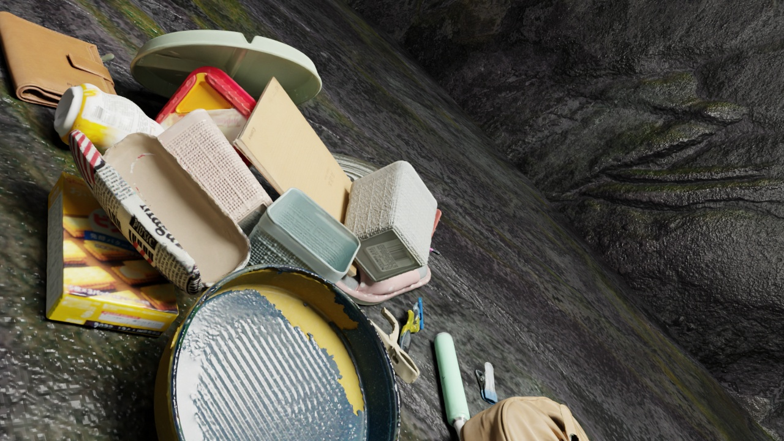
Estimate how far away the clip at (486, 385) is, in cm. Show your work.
Edge pixels: (485, 362), (491, 404)
Physical size ~ 5.8 cm
Apparent size = sqrt((491 - 485)**2 + (404 - 362)**2) = 42 px
Focal length ~ 560 px
Depth = focal length * physical size / apparent size = 560 * 5.8 / 42 = 77.3 cm
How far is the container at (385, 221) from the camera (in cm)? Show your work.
Edge pixels: (394, 161), (394, 276)
Physical size ~ 14.1 cm
Apparent size = 276 - 161 = 115 px
Depth = focal length * physical size / apparent size = 560 * 14.1 / 115 = 68.7 cm
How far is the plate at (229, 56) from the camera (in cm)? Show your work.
Edge pixels: (130, 64), (318, 74)
Physical size ~ 23.7 cm
Apparent size = sqrt((318 - 130)**2 + (74 - 64)**2) = 188 px
Depth = focal length * physical size / apparent size = 560 * 23.7 / 188 = 70.6 cm
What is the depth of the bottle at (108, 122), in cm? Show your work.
Edge pixels: (62, 94), (161, 133)
Physical size ~ 10.7 cm
Apparent size = sqrt((161 - 62)**2 + (133 - 94)**2) = 106 px
Depth = focal length * physical size / apparent size = 560 * 10.7 / 106 = 56.5 cm
